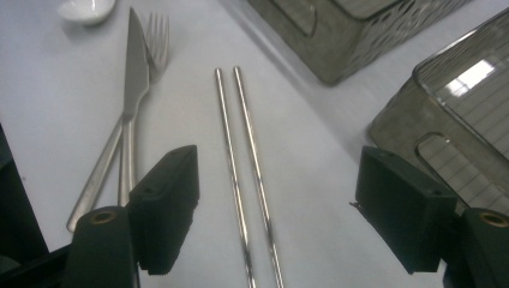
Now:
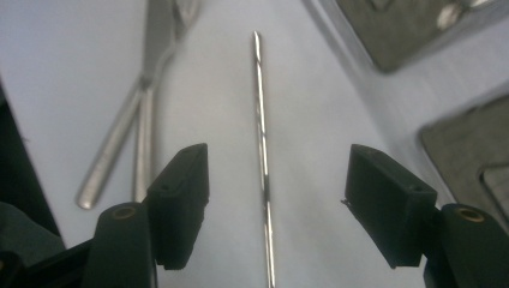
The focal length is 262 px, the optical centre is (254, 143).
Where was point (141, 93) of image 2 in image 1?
[123, 126]
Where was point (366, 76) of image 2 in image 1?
[314, 90]
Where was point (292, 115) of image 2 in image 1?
[255, 130]
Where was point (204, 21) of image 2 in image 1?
[174, 65]
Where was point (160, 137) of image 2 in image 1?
[141, 162]
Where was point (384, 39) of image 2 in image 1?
[319, 57]
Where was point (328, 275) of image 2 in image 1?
[305, 268]
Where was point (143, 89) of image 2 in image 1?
[125, 122]
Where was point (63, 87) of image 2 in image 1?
[56, 130]
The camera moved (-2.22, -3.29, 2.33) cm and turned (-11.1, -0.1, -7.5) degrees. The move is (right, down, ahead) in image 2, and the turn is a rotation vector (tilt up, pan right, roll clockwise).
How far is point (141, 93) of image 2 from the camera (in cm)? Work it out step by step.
Same point in image 1: (123, 126)
Lens distortion: small
Without the rotation = (123, 126) rotated by (11.1, 0.1, 7.5) degrees = (125, 56)
Parallax in y = 56 - 93 = -37 px
Pixels from centre = 56 - 143 = -87 px
Depth = (focal length * move down - pixels from centre * move ahead) / parallax = (262 * (-3.29) - (-87) * 2.33) / (-37) = (-861.98 - (-202.71)) / (-37) = -659.27 / (-37) = 17.8 cm
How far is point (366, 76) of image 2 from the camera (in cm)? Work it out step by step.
Same point in image 1: (314, 90)
Lens distortion: small
Without the rotation = (314, 90) rotated by (11.1, 0.1, 7.5) degrees = (328, 43)
Parallax in x = 328 - 366 = -38 px
Pixels from centre = 328 - 254 = 74 px
Depth = (focal length * move right - pixels from centre * move ahead) / parallax = (262 * (-2.22) - 74 * 2.33) / (-38) = (-581.64 - 172.42) / (-38) = -754.06 / (-38) = 19.8 cm
